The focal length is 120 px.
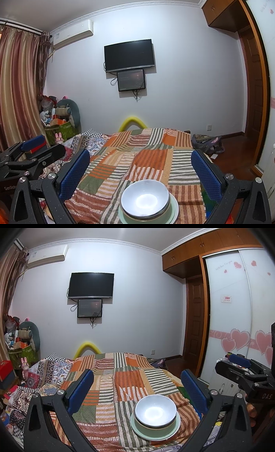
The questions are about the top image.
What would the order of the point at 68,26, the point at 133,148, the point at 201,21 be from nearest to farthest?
the point at 133,148 < the point at 201,21 < the point at 68,26

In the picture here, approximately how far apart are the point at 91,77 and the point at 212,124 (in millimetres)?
2141

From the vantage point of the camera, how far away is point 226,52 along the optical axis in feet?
4.922

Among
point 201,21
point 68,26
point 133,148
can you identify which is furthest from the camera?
point 68,26

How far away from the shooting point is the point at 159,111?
5.903 feet

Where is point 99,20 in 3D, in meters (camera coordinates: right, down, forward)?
(-0.667, -1.603, 1.614)

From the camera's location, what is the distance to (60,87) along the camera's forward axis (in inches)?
74.13

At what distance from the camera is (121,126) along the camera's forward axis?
189.2 cm

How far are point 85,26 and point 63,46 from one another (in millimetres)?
614

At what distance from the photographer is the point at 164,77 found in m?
1.703

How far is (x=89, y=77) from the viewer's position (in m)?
1.809

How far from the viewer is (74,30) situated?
1561 millimetres

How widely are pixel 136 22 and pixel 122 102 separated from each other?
4.409 ft

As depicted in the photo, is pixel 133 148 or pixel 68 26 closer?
pixel 133 148

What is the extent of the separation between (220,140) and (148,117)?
45.24 inches

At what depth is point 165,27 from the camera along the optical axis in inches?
61.09

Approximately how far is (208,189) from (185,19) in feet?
7.435

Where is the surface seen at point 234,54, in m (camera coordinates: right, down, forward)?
(1.731, -1.058, 1.482)

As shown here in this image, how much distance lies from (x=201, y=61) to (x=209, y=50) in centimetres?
27.9

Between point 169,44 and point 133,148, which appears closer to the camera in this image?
point 133,148

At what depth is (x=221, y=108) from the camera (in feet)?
5.554

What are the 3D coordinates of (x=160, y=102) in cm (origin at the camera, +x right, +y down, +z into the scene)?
(34.1, -14.2, 177.5)

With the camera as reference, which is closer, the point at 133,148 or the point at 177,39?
the point at 133,148
